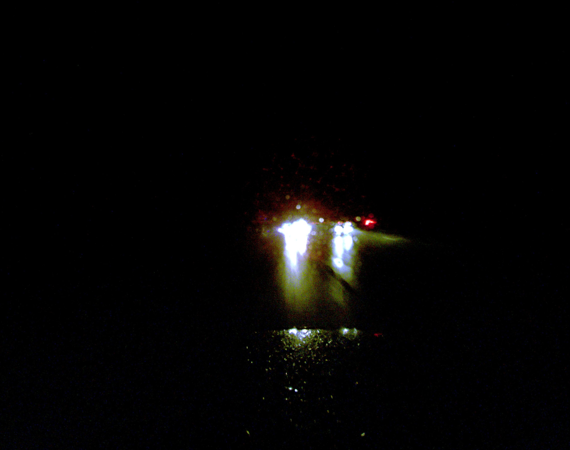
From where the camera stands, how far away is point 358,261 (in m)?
8.54

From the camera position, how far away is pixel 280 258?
9612 mm

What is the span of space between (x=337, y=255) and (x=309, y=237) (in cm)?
1252

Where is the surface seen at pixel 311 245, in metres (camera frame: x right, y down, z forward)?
(1.84, 1.34, 14.46)

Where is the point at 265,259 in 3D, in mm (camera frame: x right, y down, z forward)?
(-982, 1532, 9440)

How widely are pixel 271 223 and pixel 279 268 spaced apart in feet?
193

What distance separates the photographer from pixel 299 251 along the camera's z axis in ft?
37.6

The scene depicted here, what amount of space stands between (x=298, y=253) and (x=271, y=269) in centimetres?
385

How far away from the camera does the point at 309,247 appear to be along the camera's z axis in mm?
13291

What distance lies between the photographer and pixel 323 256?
9.75 meters

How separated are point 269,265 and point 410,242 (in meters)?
12.4

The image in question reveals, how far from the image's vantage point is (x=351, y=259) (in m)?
8.88

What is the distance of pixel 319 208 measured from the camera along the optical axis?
2801mm

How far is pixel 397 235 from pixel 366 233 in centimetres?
627

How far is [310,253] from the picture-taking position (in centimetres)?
1116

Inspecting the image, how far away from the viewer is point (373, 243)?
1569 centimetres

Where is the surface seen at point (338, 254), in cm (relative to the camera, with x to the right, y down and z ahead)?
(274, 141, 1039)
